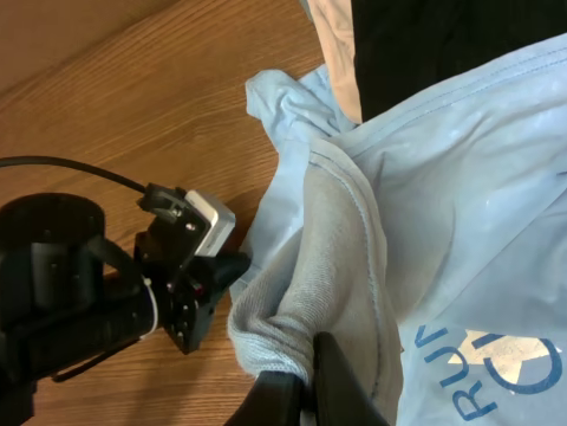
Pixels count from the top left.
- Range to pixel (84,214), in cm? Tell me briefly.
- 24.3 cm, roughly.
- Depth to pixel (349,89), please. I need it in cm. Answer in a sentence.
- I'd say 33.6 cm.
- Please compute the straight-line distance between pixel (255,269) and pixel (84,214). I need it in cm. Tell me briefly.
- Looks like 20.5 cm.
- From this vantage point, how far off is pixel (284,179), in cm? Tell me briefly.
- Roughly 40.7 cm.
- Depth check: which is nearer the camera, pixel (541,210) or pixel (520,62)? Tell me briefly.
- Should be pixel (520,62).
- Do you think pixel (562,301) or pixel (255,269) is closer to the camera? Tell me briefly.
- Should be pixel (562,301).
